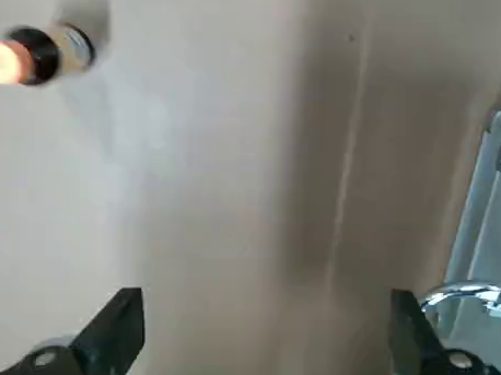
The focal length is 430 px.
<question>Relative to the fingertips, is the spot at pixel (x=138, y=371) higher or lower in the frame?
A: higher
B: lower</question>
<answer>B</answer>
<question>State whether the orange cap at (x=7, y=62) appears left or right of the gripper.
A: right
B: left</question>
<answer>B</answer>
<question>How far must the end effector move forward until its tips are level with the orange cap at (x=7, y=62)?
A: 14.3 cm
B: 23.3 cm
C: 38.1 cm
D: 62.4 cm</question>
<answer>A</answer>
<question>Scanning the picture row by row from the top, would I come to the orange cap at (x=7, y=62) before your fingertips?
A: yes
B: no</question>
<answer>A</answer>
